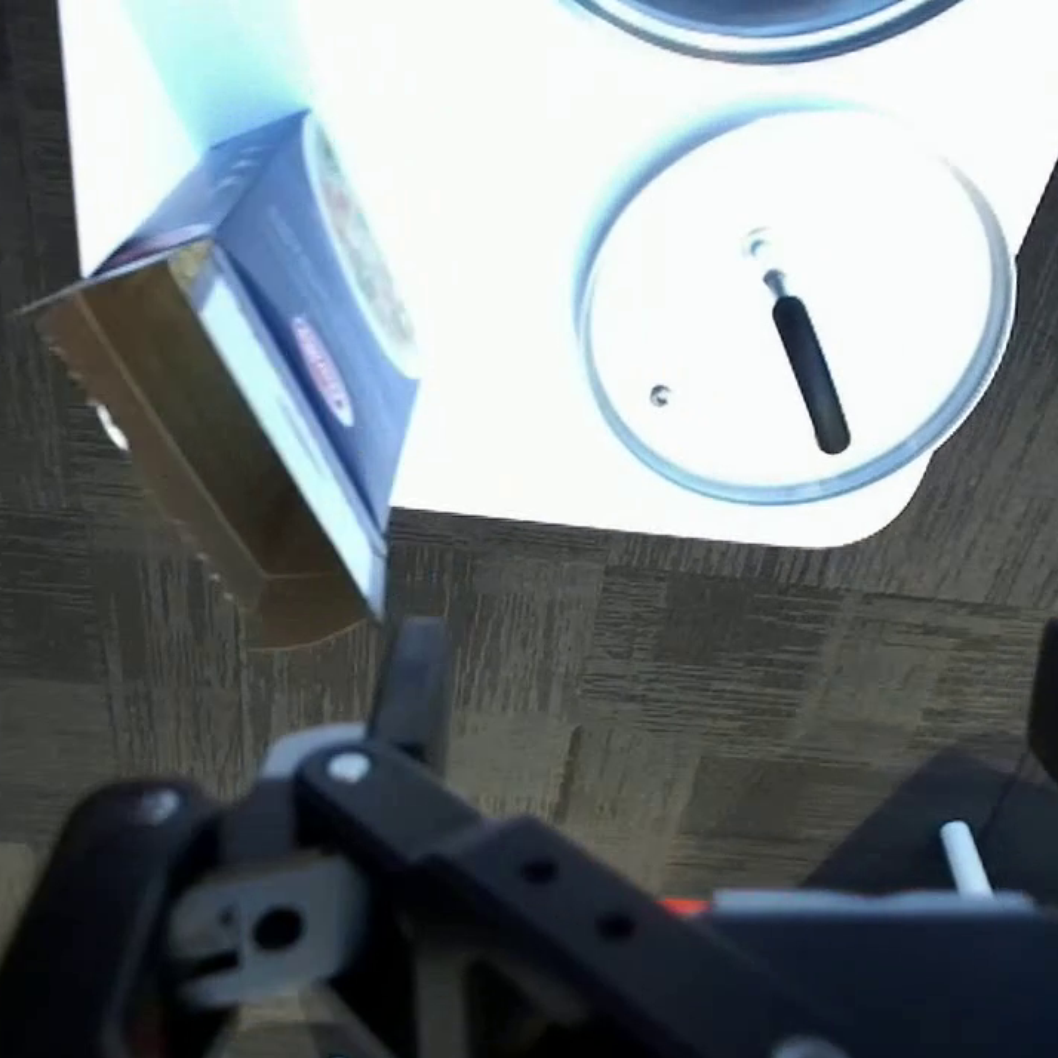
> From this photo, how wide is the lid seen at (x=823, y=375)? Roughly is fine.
161mm
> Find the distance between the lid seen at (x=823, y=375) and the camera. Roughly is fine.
349mm
